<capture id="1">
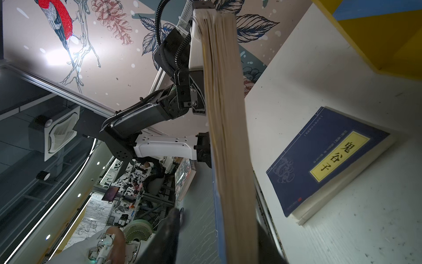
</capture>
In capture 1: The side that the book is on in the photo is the right.
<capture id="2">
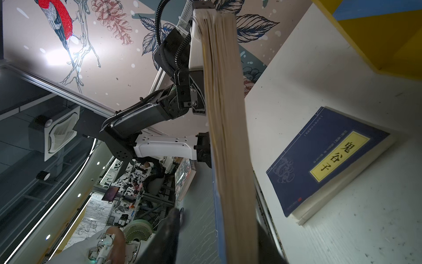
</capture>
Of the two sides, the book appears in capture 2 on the right.
